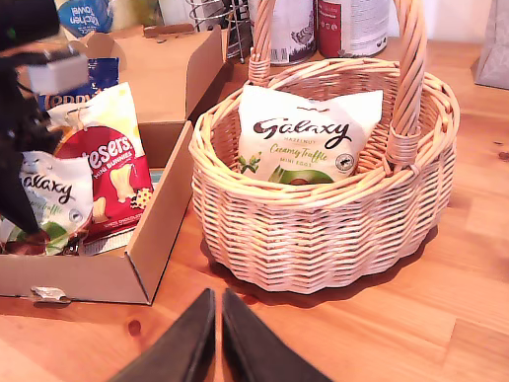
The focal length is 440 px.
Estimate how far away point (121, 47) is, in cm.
72.1
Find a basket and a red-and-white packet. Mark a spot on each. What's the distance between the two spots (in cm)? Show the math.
Basket: pixel (310, 238), depth ≈ 30.9 cm
Red-and-white packet: pixel (102, 134), depth ≈ 44.7 cm
Offset across the image ≈ 20.1 cm
Depth offset = 44.7 - 30.9 = 13.8 cm
Total distance = sqrt(offset across the image^2 + depth offset^2) = sqrt(20.1^2 + 13.8^2) = 24.4 cm
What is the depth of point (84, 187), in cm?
41.5
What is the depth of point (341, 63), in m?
0.41
